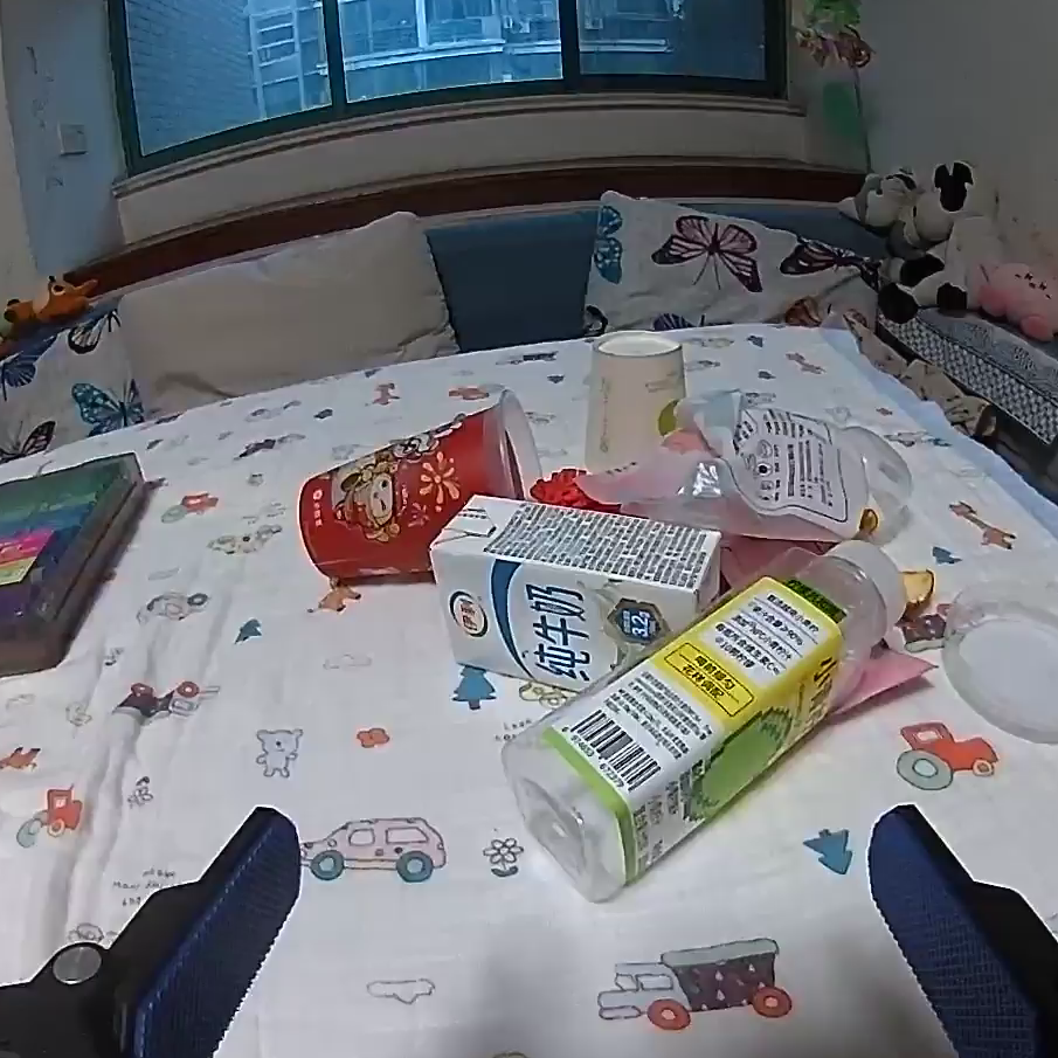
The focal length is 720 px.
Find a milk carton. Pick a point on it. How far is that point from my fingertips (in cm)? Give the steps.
Where the fingertips would meet: pixel (576, 801), depth ≈ 13.1 cm
Milk carton: pixel (569, 596), depth ≈ 26.4 cm
Ahead = object depth - fingertip depth = 26.4 - 13.1 = 13.3 cm
Right of the fingertips ≈ -0.3 cm
Down from the fingertips ≈ -4.1 cm
Straight-line distance = sqrt(ahead^2 + right^2 + down^2) = sqrt(13.3^2 + (-0.3)^2 + (-4.1)^2) = 13.9 cm
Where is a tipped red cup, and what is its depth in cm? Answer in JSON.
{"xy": [412, 509], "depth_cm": 32.4}
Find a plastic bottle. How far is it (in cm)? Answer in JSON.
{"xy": [686, 719], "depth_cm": 20.7}
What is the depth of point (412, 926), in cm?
21.6
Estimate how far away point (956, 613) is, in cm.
32.3
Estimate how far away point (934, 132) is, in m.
1.25
